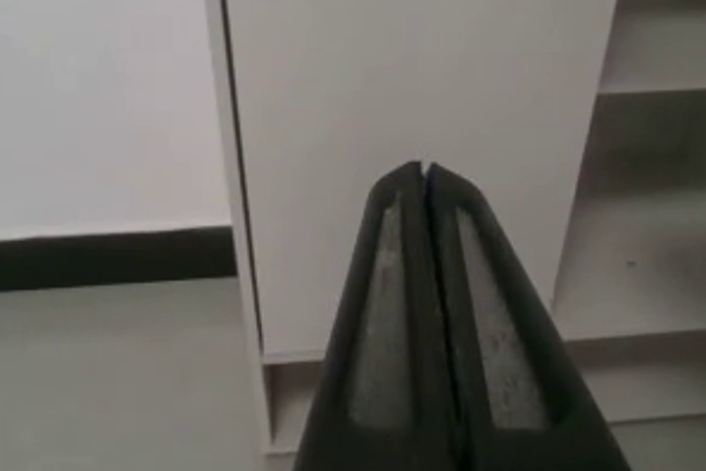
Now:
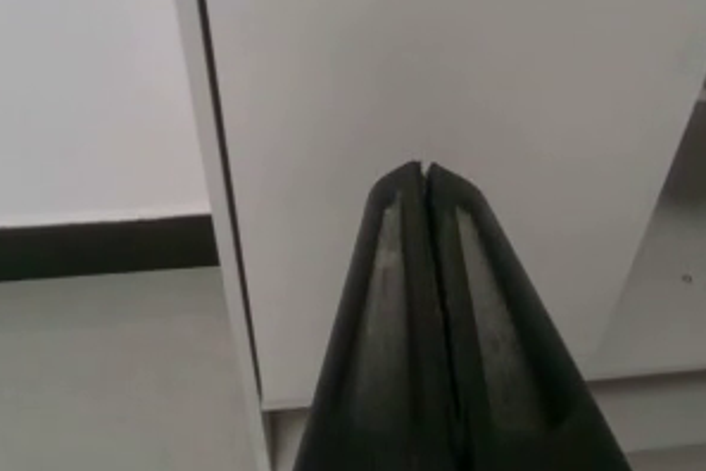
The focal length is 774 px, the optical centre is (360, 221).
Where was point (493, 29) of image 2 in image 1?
[444, 18]
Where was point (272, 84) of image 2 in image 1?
[283, 58]
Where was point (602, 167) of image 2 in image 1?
[536, 133]
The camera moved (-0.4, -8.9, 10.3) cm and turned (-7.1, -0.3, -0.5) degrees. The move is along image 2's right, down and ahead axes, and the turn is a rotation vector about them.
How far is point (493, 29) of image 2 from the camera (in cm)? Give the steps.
In image 1: (444, 18)
Lens distortion: small
Corrected for the turn = (444, 18) rotated by (7.1, 0.3, 0.5) degrees = (454, -88)
Parallax in y = -88 - 29 = -117 px
Pixels from centre = -88 - 221 = -309 px
Depth = (focal length * move down - pixels from centre * move ahead) / parallax = (774 * (-8.9) - (-309) * 10.3) / (-117) = (-6888.6 - (-3182.7)) / (-117) = -3705.9 / (-117) = 31.7 cm
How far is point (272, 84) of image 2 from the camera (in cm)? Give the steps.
In image 1: (283, 58)
Lens distortion: small
Corrected for the turn = (283, 58) rotated by (7.1, 0.3, 0.5) degrees = (286, -46)
Parallax in y = -46 - 84 = -130 px
Pixels from centre = -46 - 221 = -267 px
Depth = (focal length * move down - pixels from centre * move ahead) / parallax = (774 * (-8.9) - (-267) * 10.3) / (-130) = (-6888.6 - (-2750.1)) / (-130) = -4138.5 / (-130) = 31.8 cm
